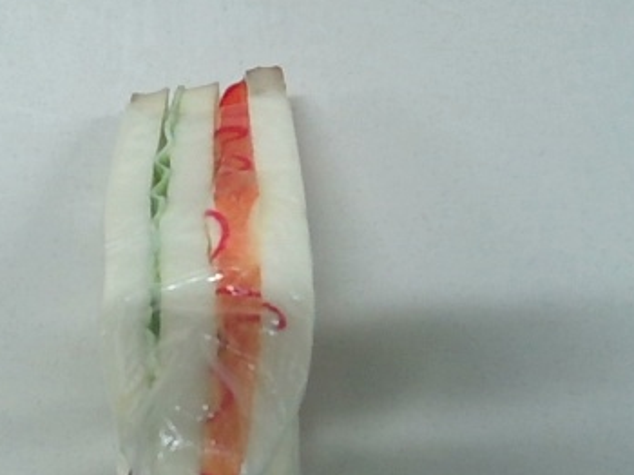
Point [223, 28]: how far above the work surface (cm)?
about 0.0 centimetres
